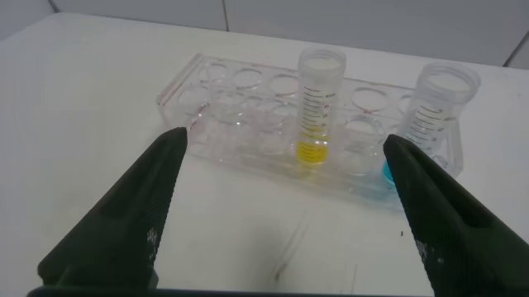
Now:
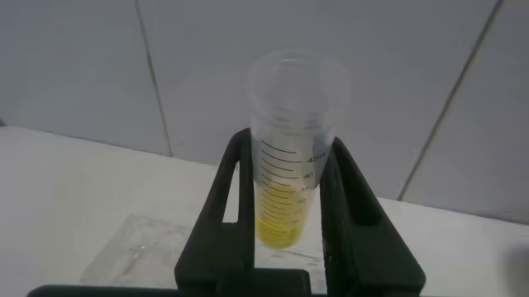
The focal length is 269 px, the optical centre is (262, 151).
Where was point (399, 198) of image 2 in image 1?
[505, 64]
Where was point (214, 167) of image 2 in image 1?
[276, 38]
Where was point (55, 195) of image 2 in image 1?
[117, 64]
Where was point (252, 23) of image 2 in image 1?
out of view
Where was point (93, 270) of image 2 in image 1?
[162, 121]
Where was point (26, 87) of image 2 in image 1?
out of view
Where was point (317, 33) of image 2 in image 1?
out of view
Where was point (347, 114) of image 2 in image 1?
out of view
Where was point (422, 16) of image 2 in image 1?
out of view
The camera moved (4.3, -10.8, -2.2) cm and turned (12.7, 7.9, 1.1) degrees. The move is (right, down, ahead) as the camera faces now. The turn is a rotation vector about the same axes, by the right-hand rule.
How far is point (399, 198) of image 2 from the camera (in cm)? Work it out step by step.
In image 1: (505, 64)
Lens distortion: small
With the camera's turn undone = (505, 64) rotated by (-12.7, -7.9, -1.1) degrees = (436, 128)
Disparity in y = 128 - 198 = -70 px
Pixels from centre = 128 - 151 = -23 px
Depth = (focal length · move down - pixels from centre · move ahead) / disparity = (269 · (-10.8) - (-23) · (-2.2)) / (-70) = (-2905.2 - 50.6) / (-70) = -2955.8 / (-70) = 42.2 cm
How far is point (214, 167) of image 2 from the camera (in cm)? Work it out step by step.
In image 1: (276, 38)
Lens distortion: small
With the camera's turn undone = (276, 38) rotated by (-12.7, -7.9, -1.1) degrees = (237, 103)
Disparity in y = 103 - 167 = -64 px
Pixels from centre = 103 - 151 = -48 px
Depth = (focal length · move down - pixels from centre · move ahead) / disparity = (269 · (-10.8) - (-48) · (-2.2)) / (-64) = (-2905.2 - 105.6) / (-64) = -3010.8 / (-64) = 47.0 cm
